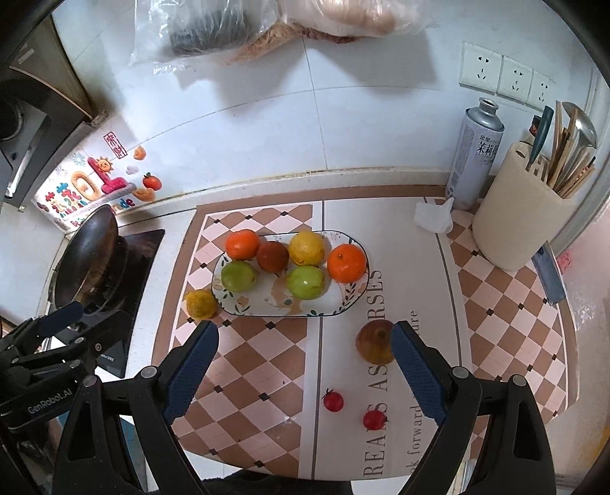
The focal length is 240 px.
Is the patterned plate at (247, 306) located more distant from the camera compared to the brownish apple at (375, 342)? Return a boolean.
True

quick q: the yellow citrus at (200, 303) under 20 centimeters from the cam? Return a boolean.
False

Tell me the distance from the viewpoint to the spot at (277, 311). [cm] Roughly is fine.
38 centimeters or so.

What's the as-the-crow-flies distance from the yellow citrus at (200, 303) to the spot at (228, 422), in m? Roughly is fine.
0.21 meters or so.

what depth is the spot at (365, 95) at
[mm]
Close to 329 millimeters.

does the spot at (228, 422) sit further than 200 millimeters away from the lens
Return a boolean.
True

